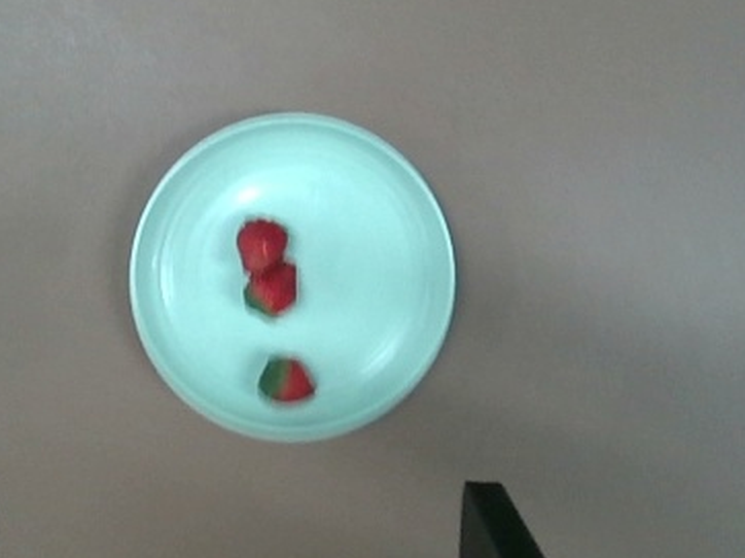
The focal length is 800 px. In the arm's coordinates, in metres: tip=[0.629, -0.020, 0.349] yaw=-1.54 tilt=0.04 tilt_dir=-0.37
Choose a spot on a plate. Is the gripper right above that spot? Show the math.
Plate: at (357, 206)
Going straight down, the gripper lands at: (253, 303)
Gap right in the image ≈ 0.066 m
Gap up in the image ≈ 0.056 m
Image right, in the arm's axes = (cos(yaw), sin(yaw)) = (cos(-1.54), sin(-1.54)) = (0.031, -1.000)
Image up, in the arm's axes = (-sin(yaw), cos(yaw)) = (1.000, 0.031)
Move = gap right × image right + gap up × image up = 0.066 × (0.031, -1.000) + 0.056 × (1.000, 0.031) = (0.058, -0.064) m
Target = tip + move = (0.629, -0.020) + (0.058, -0.064) = (0.687, -0.084) m
Distance to move = √(0.058² + (-0.064)²) = 0.086 m
Lined up (within 0.02 m)? 0.086 ≥ 0.02, so no
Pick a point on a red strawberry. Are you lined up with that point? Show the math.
Red strawberry: at (287, 381)
Going straight down, the gripper lands at: (253, 303)
Gap right in the image ≈ 0.019 m
Gap up in the image ≈ -0.051 m
Image right, in the arm's axes = (cos(yaw), sin(yaw)) = (cos(-1.54), sin(-1.54)) = (0.031, -1.000)
Image up, in the arm's axes = (-sin(yaw), cos(yaw)) = (1.000, 0.031)
Move = gap right × image right + gap up × image up = 0.019 × (0.031, -1.000) + (-0.051) × (1.000, 0.031) = (-0.050, -0.021) m
Target = tip + move = (0.629, -0.020) + (-0.050, -0.021) = (0.579, -0.041) m
Distance to move = √((-0.050)² + (-0.021)²) = 0.054 m
Lined up (within 0.02 m)? 0.054 ≥ 0.02, so no
